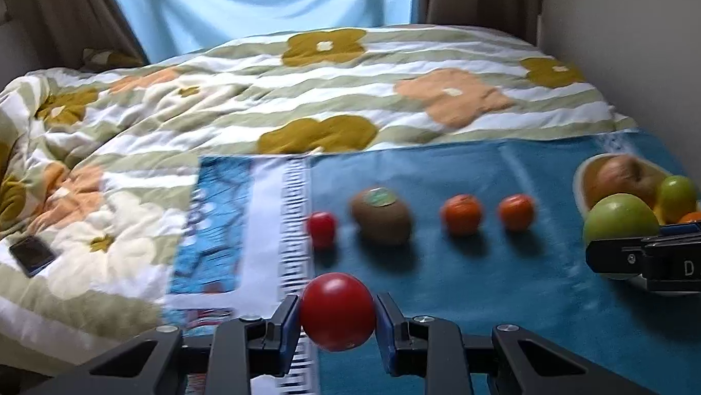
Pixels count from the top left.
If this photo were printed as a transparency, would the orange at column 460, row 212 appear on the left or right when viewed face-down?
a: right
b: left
b
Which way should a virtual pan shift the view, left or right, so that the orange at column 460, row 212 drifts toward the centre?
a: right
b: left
a
